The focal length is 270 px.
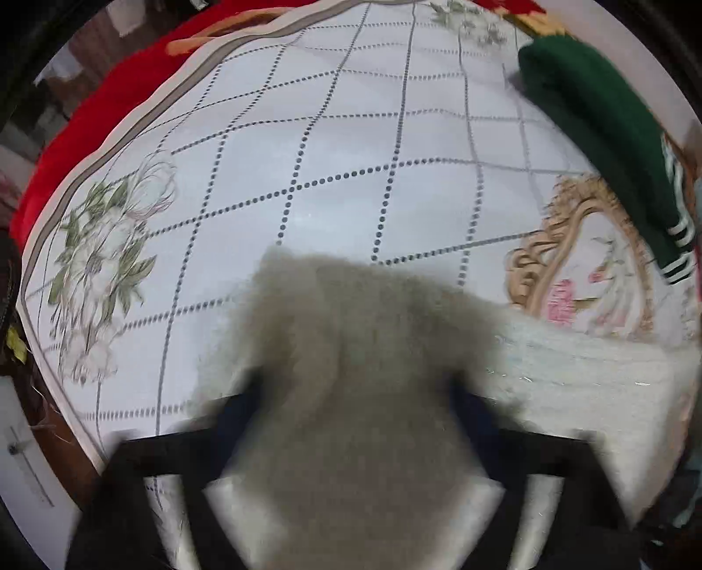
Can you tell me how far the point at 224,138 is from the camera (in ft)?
0.494

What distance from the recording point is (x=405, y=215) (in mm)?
153

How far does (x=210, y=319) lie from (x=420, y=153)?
0.169 meters

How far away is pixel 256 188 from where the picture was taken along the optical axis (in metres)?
0.147

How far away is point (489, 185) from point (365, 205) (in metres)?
0.094

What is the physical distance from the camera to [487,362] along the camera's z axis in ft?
0.476

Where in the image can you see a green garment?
[606, 132]

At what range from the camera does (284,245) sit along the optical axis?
0.145 meters

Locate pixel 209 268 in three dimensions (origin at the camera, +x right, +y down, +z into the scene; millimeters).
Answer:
(-83, -14, 139)

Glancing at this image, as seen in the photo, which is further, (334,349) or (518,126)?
(518,126)

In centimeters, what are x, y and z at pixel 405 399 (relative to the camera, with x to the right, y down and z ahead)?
(2.9, 5.9, 14.0)

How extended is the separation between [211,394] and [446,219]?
6.95 inches

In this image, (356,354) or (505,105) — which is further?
(505,105)

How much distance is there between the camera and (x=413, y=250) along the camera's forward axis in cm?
15.1

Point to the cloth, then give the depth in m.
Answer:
(307, 176), 0.151 m

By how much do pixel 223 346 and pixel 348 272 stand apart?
0.081 m

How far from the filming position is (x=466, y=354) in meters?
0.145

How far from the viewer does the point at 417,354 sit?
0.144 meters
